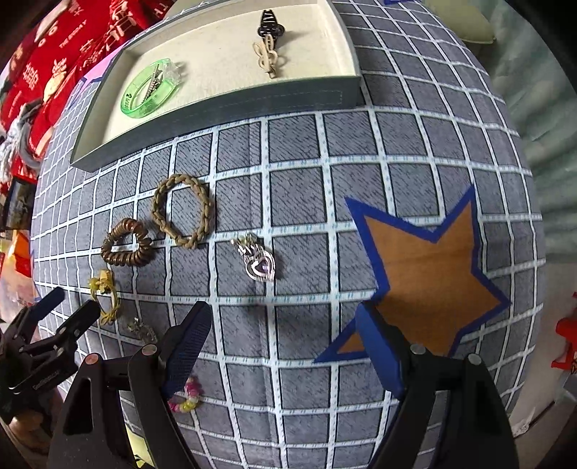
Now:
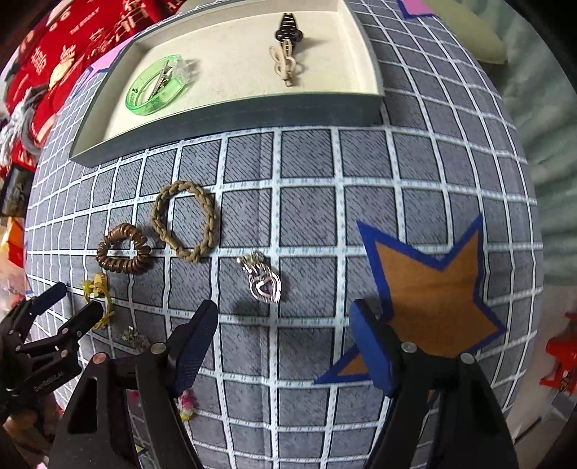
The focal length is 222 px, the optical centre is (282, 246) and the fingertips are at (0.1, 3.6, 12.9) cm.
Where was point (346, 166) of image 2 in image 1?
[331, 146]
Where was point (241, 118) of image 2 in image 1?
[229, 111]
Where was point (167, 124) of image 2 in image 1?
[161, 123]
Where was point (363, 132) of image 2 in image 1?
[346, 114]
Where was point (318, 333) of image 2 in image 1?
[314, 310]
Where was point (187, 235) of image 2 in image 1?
[185, 224]
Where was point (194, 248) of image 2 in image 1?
[192, 235]
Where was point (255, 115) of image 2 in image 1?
[241, 107]
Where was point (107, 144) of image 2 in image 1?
[106, 147]
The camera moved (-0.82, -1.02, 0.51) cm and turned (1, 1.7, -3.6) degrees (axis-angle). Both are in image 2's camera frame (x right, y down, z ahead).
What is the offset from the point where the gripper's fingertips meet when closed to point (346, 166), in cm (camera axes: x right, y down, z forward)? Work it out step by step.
Match in image 1: (331, 146)
Lens distortion: small
Without the rotation = (331, 146) rotated by (-1, -1.7, 3.6) degrees = (330, 154)
Parallax in x = 330 - 346 = -16 px
Pixels from centre = 330 - 282 = 48 px
Depth = (focal length · move right - pixels from centre · move ahead) / parallax = (222 · (-0.82) - 48 · 0.51) / (-16) = (-182.04 - 24.48) / (-16) = -206.52 / (-16) = 12.9 cm
Right of the camera ≈ 4.0 cm
Down from the camera ≈ -5.0 cm
Offset = (right, down, depth) - fingertips = (4.0, -5.0, 12.9) - (0.1, 3.6, 12.9) = (3.9, -8.6, 0.0) cm
Is that point where the fingertips would close? no
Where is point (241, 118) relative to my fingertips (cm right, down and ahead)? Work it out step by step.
Match in image 1: (229, 111)
Lens distortion: too large to triangulate
Depth ≈ 12.6 cm
Right of the camera ≈ -2.7 cm
Down from the camera ≈ -8.4 cm
Offset = (right, down, depth) - fingertips = (-2.7, -8.4, 12.6) - (0.1, 3.6, 12.9) = (-2.8, -12.0, -0.3) cm
Is that point where the fingertips would close? no
